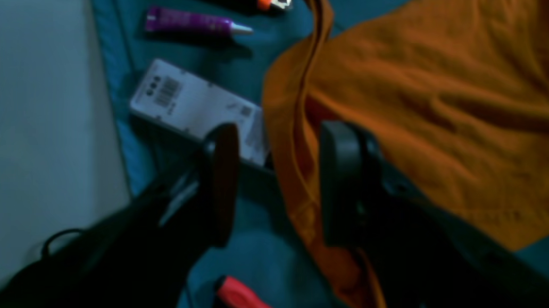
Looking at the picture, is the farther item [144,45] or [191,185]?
[144,45]

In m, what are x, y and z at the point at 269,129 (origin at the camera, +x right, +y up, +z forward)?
(-0.003, 0.018, 0.220)

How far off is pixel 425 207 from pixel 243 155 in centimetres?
17.2

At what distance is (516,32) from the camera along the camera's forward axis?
11.79 inches

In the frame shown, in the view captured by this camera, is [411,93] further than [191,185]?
Yes

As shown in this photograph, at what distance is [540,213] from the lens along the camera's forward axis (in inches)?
10.90

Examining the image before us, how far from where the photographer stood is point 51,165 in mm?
228

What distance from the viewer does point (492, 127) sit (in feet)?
0.93

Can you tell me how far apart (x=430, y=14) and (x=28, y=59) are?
1.167ft

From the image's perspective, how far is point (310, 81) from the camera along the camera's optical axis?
25.4 cm

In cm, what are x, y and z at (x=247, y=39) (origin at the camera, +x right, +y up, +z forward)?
(-2.4, 10.2, 26.5)

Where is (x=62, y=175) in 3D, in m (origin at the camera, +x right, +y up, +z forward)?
(-0.162, -0.017, 0.228)

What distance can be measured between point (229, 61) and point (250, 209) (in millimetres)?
131

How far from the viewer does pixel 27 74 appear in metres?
0.24

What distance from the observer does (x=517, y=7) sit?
30.3 cm

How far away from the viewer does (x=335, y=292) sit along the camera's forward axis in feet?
0.78

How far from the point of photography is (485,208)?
27.1cm

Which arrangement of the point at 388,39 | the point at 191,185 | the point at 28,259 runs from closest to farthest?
the point at 191,185 → the point at 28,259 → the point at 388,39

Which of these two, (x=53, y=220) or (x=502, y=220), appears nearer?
(x=53, y=220)

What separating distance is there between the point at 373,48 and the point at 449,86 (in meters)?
0.09

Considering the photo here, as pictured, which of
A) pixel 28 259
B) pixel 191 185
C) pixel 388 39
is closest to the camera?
pixel 191 185

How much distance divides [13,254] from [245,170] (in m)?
0.18

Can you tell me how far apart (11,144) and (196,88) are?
14.5cm
